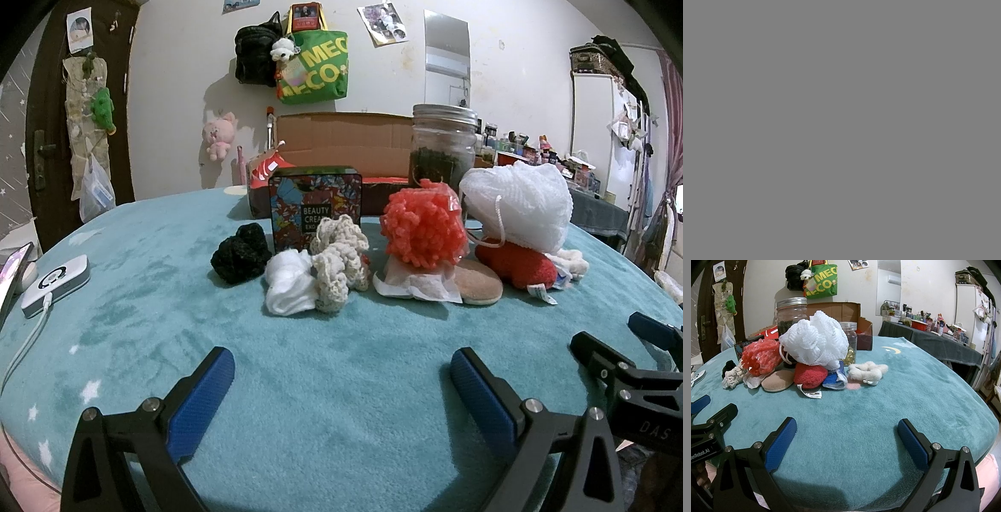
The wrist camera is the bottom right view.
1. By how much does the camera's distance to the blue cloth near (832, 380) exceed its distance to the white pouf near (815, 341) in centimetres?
3
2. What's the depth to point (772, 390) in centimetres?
14
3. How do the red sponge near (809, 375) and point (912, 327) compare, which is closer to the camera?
red sponge near (809, 375)
